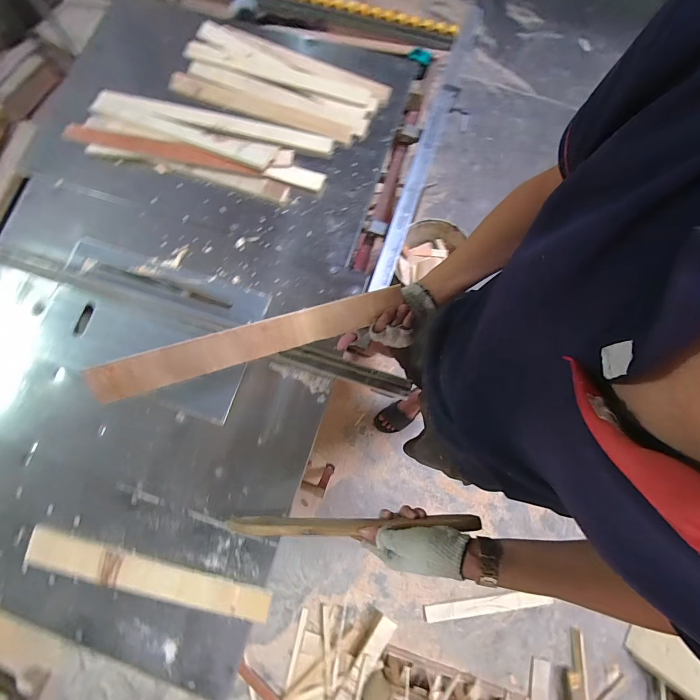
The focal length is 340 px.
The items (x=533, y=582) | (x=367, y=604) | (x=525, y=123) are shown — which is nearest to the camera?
(x=533, y=582)

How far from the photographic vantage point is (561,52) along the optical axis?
4.740 ft

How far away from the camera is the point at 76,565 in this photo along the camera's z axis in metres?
0.630

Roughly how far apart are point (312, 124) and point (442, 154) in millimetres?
911

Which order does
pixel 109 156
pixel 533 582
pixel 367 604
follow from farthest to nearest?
pixel 367 604
pixel 109 156
pixel 533 582

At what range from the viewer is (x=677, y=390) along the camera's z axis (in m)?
0.177

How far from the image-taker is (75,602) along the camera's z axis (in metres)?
0.634

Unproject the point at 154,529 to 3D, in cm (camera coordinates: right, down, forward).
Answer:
(-37.9, 34.8, 65.0)

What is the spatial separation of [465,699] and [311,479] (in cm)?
86.3

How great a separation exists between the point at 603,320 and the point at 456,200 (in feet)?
4.680

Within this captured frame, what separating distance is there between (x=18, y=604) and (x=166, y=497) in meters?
0.302

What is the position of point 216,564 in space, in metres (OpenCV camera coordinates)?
(-0.253, 0.408, 0.640)

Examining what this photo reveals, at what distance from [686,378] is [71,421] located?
922 mm

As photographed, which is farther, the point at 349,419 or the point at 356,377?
the point at 349,419

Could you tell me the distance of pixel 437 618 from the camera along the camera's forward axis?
3.986 ft

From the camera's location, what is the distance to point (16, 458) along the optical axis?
679 millimetres

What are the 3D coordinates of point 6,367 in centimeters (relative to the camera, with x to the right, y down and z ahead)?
(-75.5, 3.8, 73.9)

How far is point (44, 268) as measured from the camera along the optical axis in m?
0.712

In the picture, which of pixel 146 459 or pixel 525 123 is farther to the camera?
pixel 525 123

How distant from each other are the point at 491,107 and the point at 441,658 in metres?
2.240

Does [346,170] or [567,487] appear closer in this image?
[567,487]

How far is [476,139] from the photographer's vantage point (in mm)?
1491

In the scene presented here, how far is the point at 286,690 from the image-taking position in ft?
3.787
